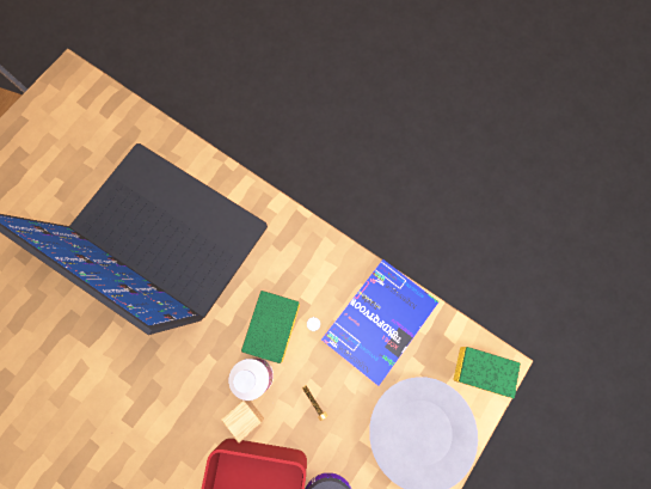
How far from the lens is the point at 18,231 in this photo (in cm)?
58.5

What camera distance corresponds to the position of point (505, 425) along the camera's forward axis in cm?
138.6

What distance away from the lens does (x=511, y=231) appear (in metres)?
1.55

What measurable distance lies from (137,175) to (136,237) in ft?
0.40

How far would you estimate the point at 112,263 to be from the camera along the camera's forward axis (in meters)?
0.70

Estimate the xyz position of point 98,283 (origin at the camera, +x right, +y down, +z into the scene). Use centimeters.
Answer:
(-31.5, 5.5, 57.8)

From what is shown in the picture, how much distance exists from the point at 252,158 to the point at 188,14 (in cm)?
70.4

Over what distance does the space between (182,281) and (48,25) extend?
163.1 cm

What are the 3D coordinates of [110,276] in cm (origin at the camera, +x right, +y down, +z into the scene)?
(-32.7, 4.9, 63.3)

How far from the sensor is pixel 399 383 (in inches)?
27.58

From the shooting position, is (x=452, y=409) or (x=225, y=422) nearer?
(x=225, y=422)

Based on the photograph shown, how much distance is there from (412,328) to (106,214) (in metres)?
0.58

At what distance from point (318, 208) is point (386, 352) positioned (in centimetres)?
90.1

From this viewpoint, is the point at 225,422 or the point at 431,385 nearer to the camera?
the point at 225,422

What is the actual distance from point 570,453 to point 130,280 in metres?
1.45

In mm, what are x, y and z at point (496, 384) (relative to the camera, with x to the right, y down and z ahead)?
(276, 226, 684)

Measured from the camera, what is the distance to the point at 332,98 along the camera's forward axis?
1.66 m

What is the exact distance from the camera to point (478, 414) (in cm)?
70.6

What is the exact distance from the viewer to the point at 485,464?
53.39 inches

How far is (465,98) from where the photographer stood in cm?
167.3
